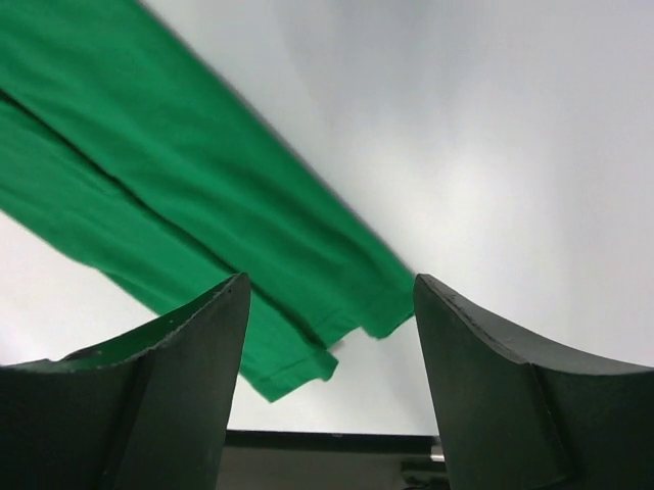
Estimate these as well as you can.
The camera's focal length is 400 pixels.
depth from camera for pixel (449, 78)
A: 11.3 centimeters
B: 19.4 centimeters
B
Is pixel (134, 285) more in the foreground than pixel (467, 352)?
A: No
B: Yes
A
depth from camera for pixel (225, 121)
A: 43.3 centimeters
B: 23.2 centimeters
B
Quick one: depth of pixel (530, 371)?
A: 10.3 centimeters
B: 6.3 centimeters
B
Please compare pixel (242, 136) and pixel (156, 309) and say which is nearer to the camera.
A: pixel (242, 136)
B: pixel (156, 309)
A
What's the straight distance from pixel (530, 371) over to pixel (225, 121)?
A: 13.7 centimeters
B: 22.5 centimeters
B
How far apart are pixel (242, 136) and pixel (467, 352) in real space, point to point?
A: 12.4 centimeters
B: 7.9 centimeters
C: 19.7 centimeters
C
